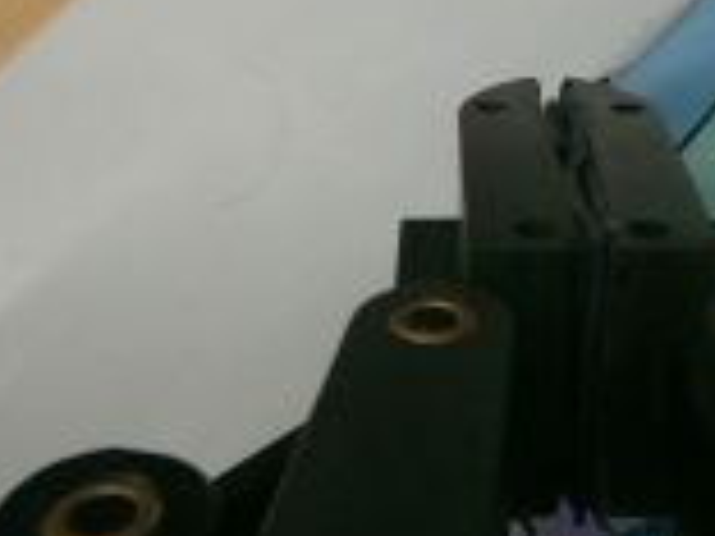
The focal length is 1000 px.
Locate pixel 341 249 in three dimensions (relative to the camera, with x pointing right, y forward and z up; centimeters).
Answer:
(-0.3, 20.4, 0.4)

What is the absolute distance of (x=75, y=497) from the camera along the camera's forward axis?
0.07 m

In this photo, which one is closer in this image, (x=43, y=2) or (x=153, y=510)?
(x=153, y=510)

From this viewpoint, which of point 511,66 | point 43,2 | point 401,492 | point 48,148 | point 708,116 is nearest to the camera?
point 401,492

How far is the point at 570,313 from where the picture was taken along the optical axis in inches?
3.49

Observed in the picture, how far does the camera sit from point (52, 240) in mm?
234

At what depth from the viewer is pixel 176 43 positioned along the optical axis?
23.5 centimetres

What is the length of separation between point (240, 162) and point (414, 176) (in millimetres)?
41

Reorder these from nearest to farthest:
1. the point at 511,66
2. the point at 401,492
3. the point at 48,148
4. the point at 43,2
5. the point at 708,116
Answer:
the point at 401,492, the point at 708,116, the point at 511,66, the point at 48,148, the point at 43,2

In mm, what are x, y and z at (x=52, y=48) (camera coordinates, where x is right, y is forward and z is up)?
(-73, 249, 54)

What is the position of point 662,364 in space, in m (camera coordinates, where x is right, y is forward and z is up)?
(0.027, 0.085, -0.008)

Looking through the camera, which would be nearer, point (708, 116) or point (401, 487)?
point (401, 487)

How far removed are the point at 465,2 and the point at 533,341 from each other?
134mm

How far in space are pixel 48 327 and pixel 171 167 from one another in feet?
0.14

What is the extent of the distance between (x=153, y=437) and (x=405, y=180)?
0.239ft

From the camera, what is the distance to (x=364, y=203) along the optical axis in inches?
8.06

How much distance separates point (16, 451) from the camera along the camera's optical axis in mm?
223

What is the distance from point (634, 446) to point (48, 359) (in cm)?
16.5

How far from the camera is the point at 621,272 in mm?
83

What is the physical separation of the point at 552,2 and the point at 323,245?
69 mm

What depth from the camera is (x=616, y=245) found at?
0.08 metres

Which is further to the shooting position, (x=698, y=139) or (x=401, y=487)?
(x=698, y=139)

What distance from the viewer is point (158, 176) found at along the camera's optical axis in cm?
22.7
